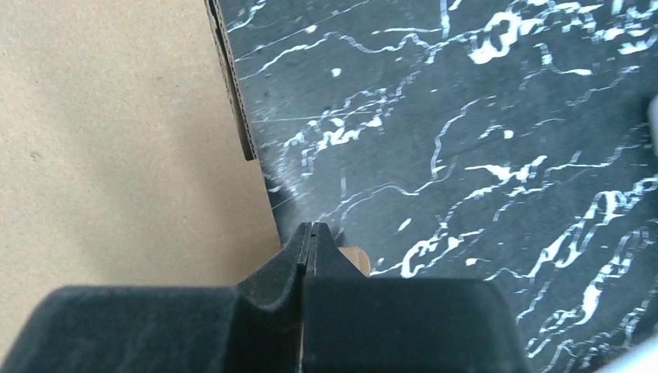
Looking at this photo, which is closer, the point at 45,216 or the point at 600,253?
the point at 45,216

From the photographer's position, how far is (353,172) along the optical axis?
203mm

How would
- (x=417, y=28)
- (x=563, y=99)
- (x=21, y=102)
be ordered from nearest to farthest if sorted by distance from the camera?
1. (x=21, y=102)
2. (x=417, y=28)
3. (x=563, y=99)

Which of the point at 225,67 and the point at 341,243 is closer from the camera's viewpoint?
the point at 225,67

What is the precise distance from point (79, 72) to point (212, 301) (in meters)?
0.180

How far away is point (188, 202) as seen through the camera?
181 mm

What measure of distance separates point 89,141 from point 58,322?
0.167 meters

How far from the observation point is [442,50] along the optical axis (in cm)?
20.7

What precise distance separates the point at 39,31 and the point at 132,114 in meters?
0.050

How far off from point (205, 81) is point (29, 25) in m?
0.077

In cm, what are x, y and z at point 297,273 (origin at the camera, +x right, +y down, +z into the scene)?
(-0.8, 2.2, 8.7)

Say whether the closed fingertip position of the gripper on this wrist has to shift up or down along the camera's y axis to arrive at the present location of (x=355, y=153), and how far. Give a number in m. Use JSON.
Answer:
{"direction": "up", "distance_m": 0.039}

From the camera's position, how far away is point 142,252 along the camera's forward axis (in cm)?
17.7

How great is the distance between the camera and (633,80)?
24.9 cm

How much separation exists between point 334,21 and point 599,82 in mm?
201

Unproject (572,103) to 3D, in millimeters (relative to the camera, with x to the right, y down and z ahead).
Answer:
(173, -61, 238)

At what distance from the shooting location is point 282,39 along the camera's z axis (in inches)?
7.21

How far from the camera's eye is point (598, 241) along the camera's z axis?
261 millimetres

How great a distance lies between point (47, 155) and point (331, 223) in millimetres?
148

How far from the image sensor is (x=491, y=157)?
0.226m

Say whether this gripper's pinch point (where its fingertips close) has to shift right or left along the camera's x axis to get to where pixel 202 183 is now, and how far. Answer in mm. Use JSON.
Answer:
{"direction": "left", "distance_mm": 61}

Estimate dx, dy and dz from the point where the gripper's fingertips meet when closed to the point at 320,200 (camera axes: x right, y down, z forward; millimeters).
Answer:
(3, -12, 51)

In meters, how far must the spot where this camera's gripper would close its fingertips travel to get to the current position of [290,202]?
0.050

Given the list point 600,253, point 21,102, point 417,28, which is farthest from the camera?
point 600,253

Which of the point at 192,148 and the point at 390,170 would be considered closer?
the point at 192,148

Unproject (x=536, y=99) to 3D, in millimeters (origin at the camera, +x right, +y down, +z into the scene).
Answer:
(142, -62, 229)

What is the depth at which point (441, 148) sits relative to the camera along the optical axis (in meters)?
0.216
